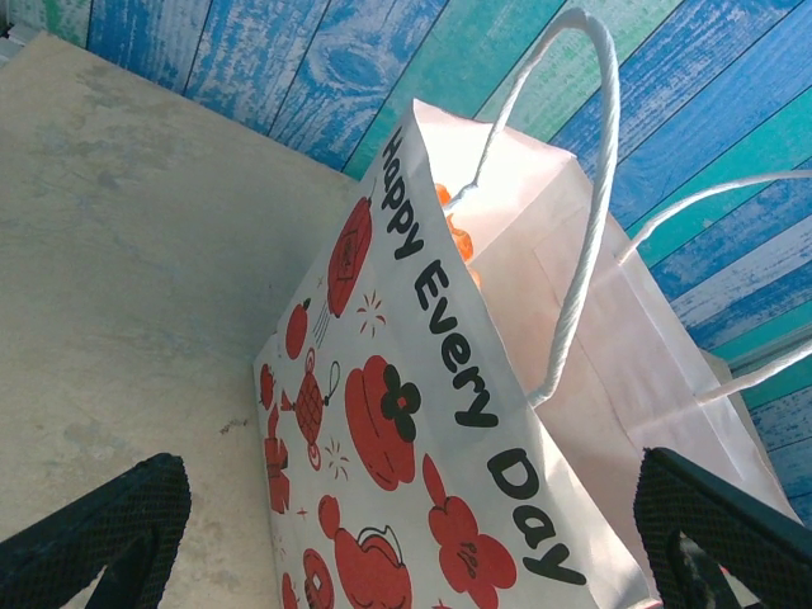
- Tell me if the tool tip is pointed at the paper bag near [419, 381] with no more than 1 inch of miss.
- No
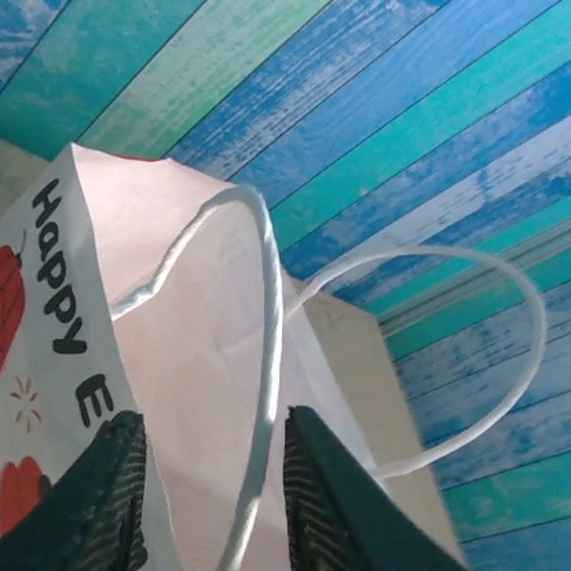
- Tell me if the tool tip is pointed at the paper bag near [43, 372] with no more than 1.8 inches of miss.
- No
